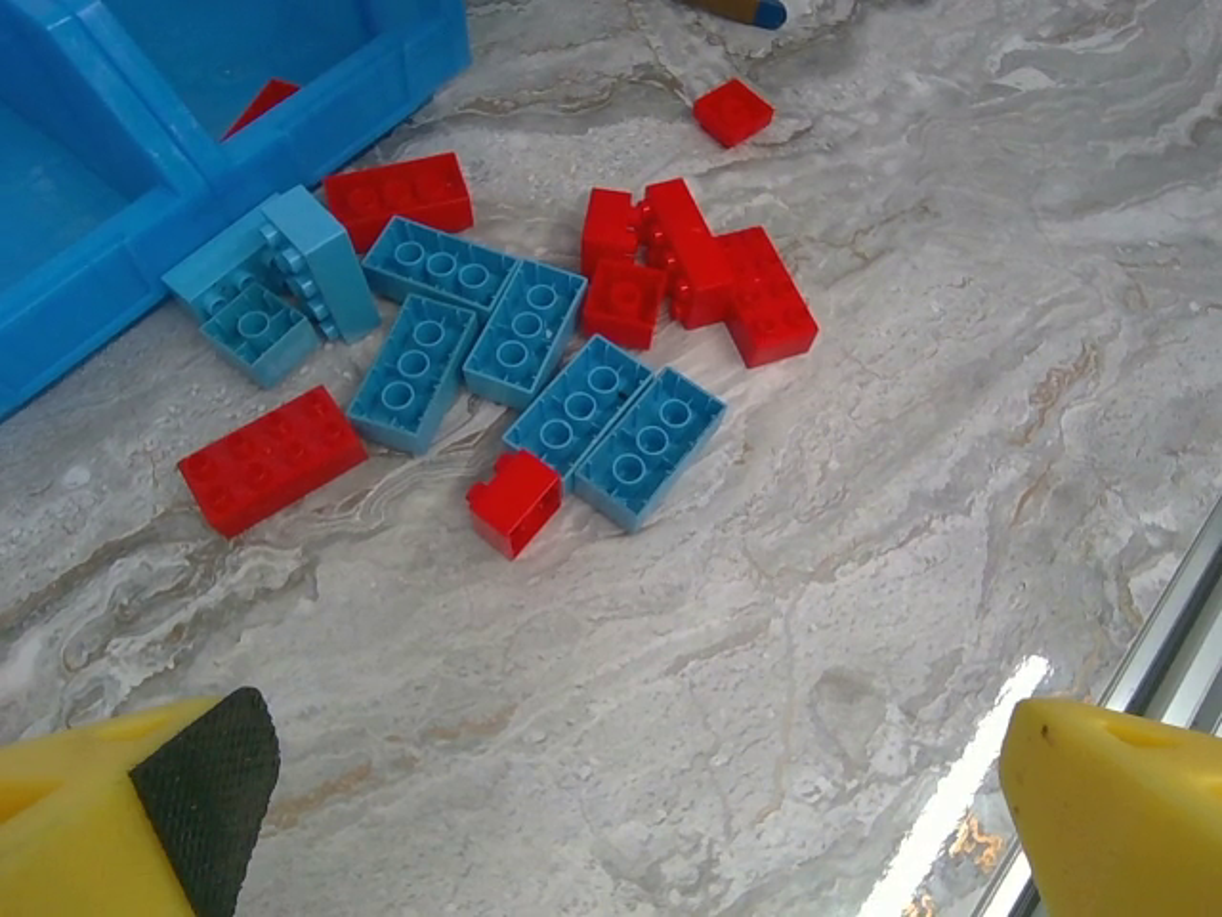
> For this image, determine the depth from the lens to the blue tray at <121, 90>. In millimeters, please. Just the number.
276
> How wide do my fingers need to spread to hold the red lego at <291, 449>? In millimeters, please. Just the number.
36
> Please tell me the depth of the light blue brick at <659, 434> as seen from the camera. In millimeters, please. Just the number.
305
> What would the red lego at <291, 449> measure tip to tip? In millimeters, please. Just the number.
62
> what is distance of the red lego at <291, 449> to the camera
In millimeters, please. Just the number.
295
